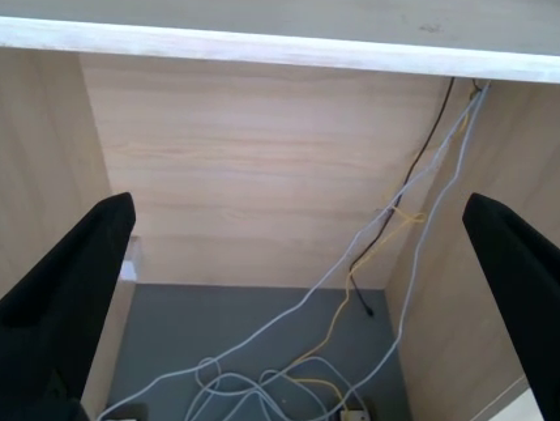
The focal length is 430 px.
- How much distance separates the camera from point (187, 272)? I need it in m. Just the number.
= 1.062
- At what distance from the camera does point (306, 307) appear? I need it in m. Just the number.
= 1.084
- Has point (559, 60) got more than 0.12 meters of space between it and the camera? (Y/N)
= Y
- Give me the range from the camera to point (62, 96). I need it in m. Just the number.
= 0.626
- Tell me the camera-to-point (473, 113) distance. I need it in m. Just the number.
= 0.751
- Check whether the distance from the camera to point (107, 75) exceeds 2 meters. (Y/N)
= N
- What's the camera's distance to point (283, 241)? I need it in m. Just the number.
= 1.002
